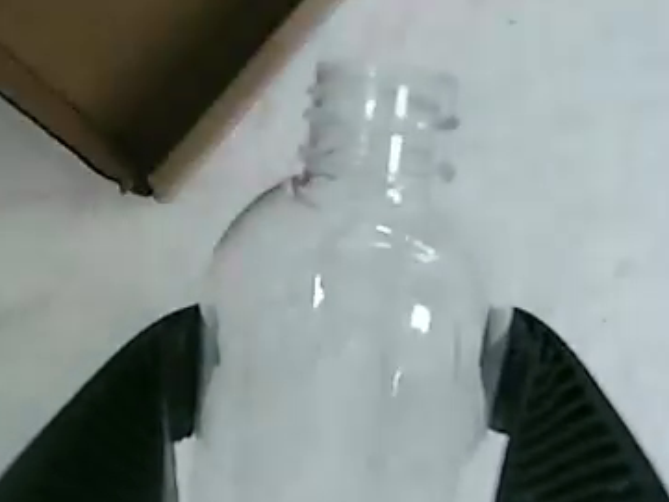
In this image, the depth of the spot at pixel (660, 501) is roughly 91 millimetres.
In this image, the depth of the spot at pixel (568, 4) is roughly 233 millimetres.
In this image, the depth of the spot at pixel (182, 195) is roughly 223 millimetres.
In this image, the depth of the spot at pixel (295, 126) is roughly 226 millimetres.
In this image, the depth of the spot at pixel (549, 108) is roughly 233 millimetres.
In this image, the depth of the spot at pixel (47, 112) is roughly 188 millimetres.
